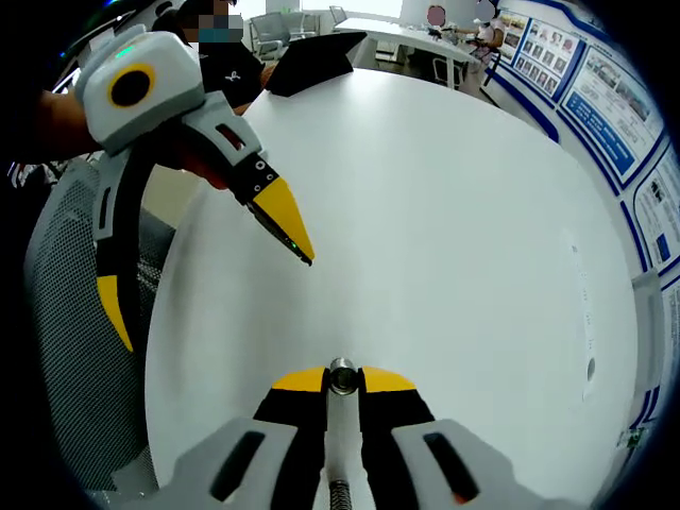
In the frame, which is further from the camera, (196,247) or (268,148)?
(268,148)

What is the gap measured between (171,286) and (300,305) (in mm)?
136

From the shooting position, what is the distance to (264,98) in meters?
0.322

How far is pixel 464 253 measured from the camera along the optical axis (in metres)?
0.209

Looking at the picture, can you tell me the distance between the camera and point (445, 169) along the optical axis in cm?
25.9

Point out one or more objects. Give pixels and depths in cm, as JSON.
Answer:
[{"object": "pin", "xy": [340, 370], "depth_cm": 11.3}]

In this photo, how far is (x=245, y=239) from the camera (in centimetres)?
19.9

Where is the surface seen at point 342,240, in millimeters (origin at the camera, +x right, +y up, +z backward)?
(-1, 20, -204)

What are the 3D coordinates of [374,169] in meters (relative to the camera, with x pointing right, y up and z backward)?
(0.035, 0.110, -0.246)

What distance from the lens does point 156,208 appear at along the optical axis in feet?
3.464

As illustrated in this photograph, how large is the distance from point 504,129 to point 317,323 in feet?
1.877

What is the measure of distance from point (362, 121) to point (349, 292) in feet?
0.857

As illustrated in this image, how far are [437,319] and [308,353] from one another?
11.2 centimetres

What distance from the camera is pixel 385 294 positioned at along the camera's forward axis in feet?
0.612

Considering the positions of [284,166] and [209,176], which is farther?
[284,166]

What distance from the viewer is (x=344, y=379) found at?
10.9 centimetres

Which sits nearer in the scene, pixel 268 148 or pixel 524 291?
pixel 524 291

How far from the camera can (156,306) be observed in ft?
0.539
